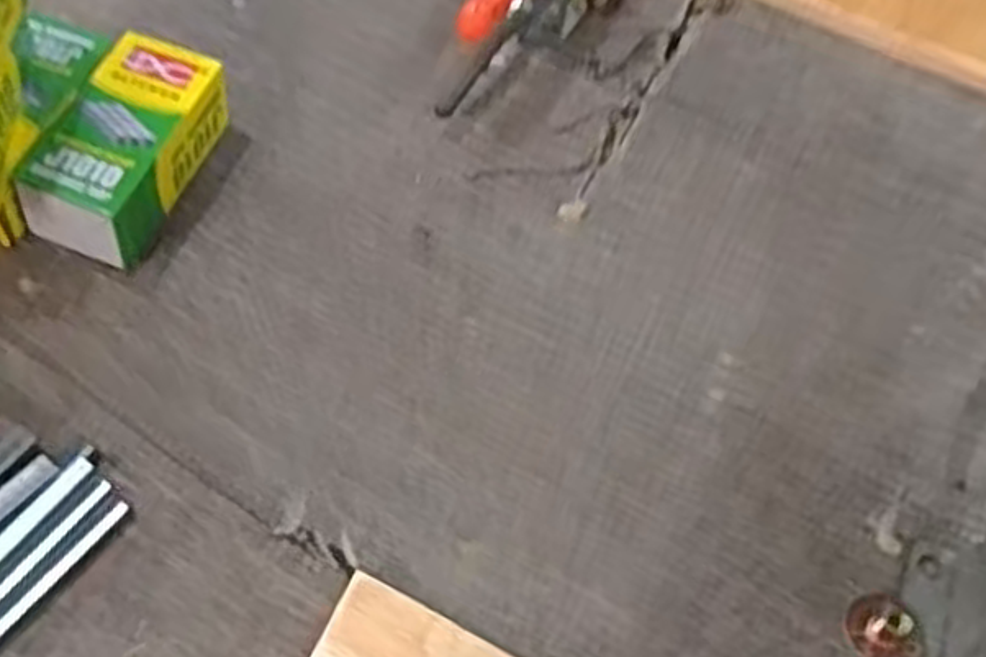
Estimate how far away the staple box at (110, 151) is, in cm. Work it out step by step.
Opposite edges: (187, 48), (61, 247)
Physical size ≈ 13.2 cm
Apparent size = √((187 − 61)² + (247 − 48)²) = 236 px
Focal length ≈ 1110 px
Distance = focal length × physical size ÷ apparent size = 1110 × 13.2 ÷ 236 = 62.1 cm
